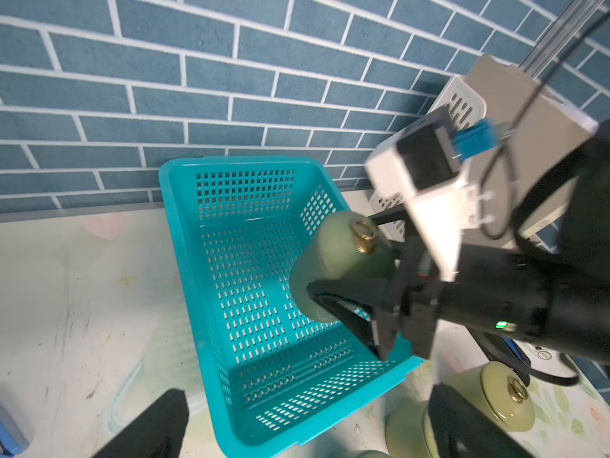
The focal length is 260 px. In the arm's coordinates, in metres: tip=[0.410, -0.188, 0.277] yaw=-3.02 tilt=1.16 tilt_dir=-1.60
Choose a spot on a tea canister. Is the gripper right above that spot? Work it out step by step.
Tea canister: pixel (326, 257)
Spot straight below the gripper: (241, 432)
Error right in the image: about 0.033 m
Error up in the image: about 0.100 m
Image right, in the arm's axes = (cos(yaw), sin(yaw)) = (cos(-3.02), sin(-3.02)) = (-0.993, -0.121)
Image up, in the arm's axes = (-sin(yaw), cos(yaw)) = (0.121, -0.993)
Move = error right * image right + error up * image up = 0.033 * (-0.993, -0.121) + 0.100 * (0.121, -0.993) = (-0.021, -0.103) m
New position = tip + move = (0.410, -0.188) + (-0.021, -0.103) = (0.389, -0.291) m
Distance to move = sqrt((-0.021)^2 + (-0.103)^2) = 0.105 m
Lined up (within 0.02 m)? 0.105 >= 0.02, so no
